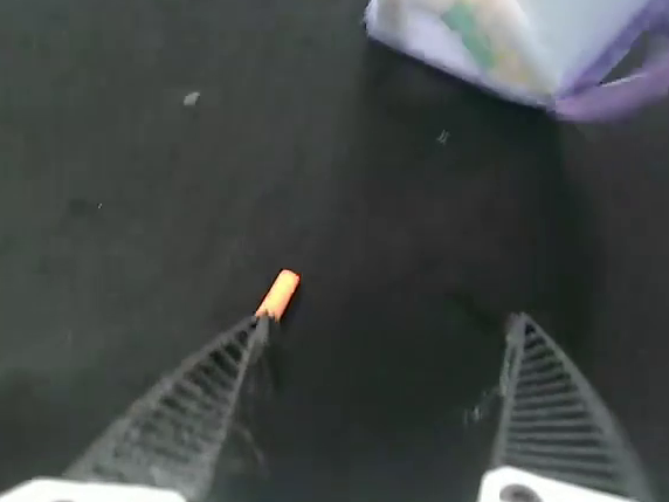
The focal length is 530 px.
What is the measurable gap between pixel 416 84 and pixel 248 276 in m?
0.15

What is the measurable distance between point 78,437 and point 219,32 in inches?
8.73

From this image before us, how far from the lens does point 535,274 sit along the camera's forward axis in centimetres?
26.5

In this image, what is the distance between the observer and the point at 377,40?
309 mm

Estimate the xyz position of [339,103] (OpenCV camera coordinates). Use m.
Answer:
(0.003, -0.081, 0.292)

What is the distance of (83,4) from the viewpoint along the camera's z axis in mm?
300

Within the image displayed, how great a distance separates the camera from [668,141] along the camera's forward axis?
301mm

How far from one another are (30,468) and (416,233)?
0.20 metres

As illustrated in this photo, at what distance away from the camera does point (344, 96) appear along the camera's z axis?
294 mm

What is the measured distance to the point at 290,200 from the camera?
0.27m

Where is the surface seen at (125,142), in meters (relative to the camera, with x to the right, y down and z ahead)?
(-0.107, -0.056, 0.270)

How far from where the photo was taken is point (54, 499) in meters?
0.07

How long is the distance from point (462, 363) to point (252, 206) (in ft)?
0.41

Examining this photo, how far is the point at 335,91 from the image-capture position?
294 millimetres

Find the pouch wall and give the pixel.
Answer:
(507, 34)
